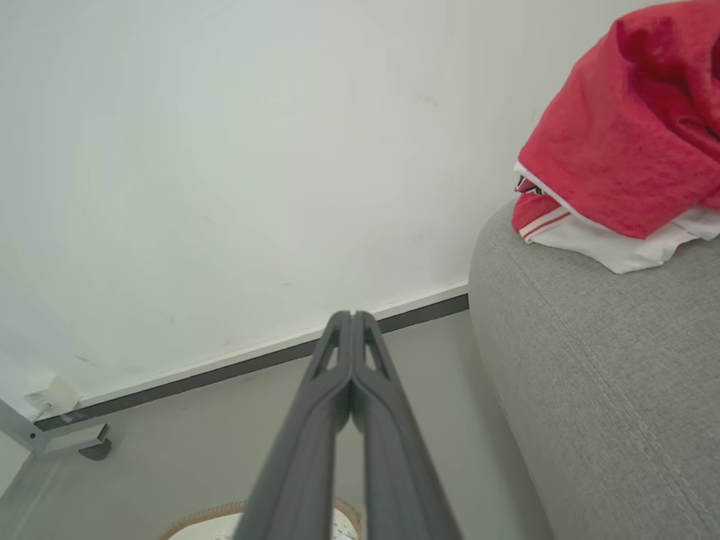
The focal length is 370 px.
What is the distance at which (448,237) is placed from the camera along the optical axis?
70.7cm

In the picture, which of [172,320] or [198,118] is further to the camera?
[172,320]

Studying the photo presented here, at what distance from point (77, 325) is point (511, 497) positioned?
3.007 ft

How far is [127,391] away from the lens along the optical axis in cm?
87.3

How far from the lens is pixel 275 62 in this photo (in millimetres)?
557

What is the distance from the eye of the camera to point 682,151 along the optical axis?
0.214m

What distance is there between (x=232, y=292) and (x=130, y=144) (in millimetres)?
317

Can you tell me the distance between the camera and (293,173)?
638 mm

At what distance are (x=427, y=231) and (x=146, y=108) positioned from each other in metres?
0.513

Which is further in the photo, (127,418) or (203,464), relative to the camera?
(127,418)

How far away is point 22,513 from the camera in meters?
0.704

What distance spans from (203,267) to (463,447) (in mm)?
580

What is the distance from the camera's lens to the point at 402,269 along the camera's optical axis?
0.740 meters

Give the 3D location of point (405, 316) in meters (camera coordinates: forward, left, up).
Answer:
(0.797, -0.097, -0.103)

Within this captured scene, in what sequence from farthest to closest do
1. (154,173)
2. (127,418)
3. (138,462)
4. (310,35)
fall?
(127,418) > (138,462) > (154,173) > (310,35)

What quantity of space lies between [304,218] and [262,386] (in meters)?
0.408

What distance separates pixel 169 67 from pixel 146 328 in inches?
21.02

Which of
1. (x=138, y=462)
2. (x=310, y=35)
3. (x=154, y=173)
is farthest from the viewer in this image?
(x=138, y=462)

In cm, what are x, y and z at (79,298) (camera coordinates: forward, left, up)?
(75.0, 59.8, -5.9)

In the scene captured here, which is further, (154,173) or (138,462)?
(138,462)

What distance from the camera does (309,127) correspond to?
1.977 ft

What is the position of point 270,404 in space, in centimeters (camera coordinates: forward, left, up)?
(76.0, 19.5, -28.9)

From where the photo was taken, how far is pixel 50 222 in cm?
66.6
